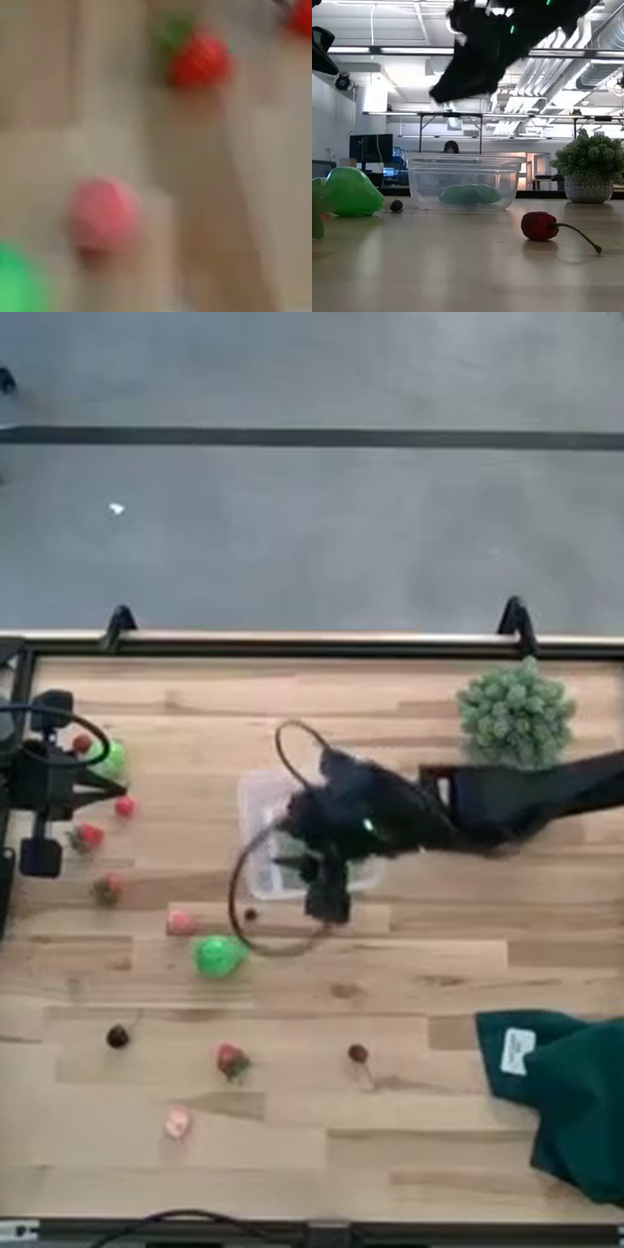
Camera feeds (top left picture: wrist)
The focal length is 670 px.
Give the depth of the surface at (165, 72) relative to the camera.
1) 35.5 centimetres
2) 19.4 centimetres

1

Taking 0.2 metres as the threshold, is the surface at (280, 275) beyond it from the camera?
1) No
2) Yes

2

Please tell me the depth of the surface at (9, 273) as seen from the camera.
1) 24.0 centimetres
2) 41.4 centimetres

1

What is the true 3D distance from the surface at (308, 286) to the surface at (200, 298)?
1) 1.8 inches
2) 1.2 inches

1

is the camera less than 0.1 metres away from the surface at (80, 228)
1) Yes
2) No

2

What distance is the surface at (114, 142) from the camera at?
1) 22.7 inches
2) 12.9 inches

2

